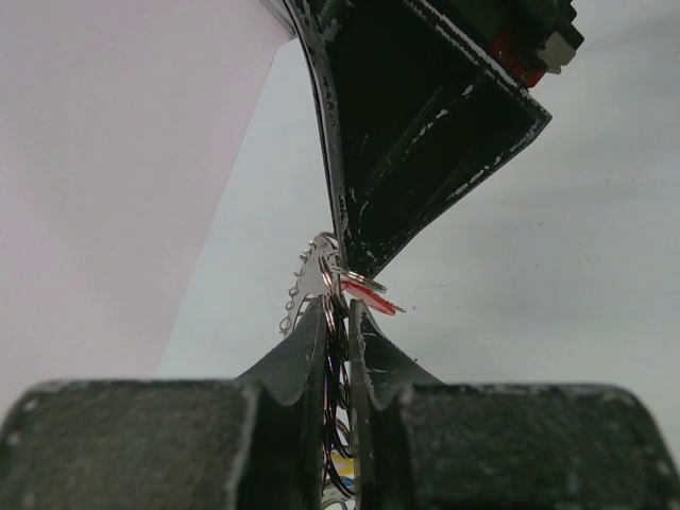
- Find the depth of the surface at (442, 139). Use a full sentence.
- Seen from the camera, the surface at (442, 139) lies at a depth of 0.128 meters.
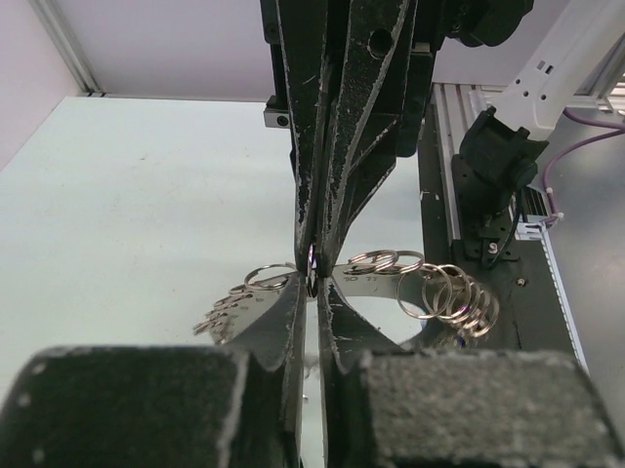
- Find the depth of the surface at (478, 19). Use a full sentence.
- Seen from the camera, the surface at (478, 19) lies at a depth of 0.233 meters.
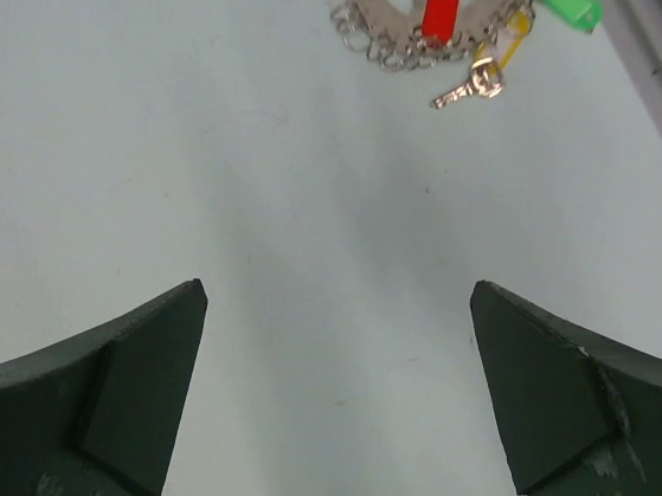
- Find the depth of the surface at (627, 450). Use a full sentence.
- Seen from the camera, the surface at (627, 450) lies at a depth of 0.069 meters.
